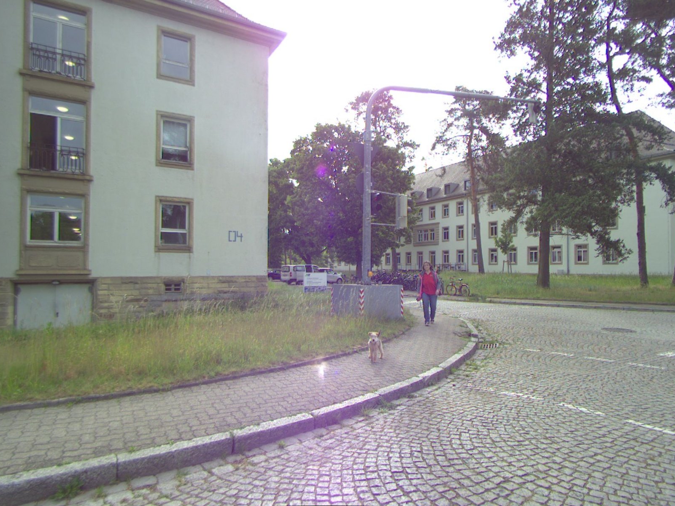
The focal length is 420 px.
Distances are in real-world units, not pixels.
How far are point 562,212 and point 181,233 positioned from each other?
18.1 m

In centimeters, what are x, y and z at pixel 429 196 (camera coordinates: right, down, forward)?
(1467, -868, 6665)

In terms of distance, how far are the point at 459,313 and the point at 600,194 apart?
1150cm

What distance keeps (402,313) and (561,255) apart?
146 feet

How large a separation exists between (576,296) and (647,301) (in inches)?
100

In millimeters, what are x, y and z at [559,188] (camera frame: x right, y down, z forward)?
(11328, -3182, 21454)

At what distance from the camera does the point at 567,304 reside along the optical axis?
1683 cm

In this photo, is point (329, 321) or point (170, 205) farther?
point (170, 205)

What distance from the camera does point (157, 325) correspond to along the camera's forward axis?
8122mm

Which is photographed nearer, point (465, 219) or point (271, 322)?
point (271, 322)

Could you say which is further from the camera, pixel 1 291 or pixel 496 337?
pixel 1 291

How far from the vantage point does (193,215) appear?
705 inches

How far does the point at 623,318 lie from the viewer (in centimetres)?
1184

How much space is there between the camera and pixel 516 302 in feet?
58.3

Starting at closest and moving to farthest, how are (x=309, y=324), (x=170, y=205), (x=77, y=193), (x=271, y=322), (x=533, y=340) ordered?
1. (x=271, y=322)
2. (x=309, y=324)
3. (x=533, y=340)
4. (x=77, y=193)
5. (x=170, y=205)

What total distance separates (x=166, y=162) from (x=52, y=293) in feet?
21.4

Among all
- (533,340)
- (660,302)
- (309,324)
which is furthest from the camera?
(660,302)

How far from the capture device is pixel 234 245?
18.8 metres

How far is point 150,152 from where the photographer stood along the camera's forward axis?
1705 cm

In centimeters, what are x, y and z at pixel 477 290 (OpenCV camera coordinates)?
(683, 175, 2044)

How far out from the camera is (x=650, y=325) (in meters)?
10.7

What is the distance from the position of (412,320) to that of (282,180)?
146 ft

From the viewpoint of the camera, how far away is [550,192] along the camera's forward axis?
818 inches
